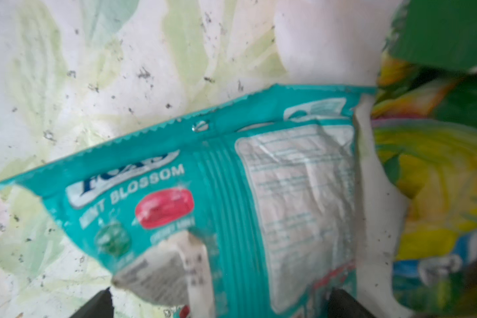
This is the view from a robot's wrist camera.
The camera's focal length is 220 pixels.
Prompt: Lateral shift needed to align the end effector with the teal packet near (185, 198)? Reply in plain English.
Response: Roughly 9 mm left.

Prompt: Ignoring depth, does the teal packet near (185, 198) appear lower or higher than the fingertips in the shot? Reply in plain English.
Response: The teal packet near (185, 198) is higher in the shot.

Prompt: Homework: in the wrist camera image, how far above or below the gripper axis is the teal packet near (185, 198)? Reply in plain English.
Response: 52 mm up.

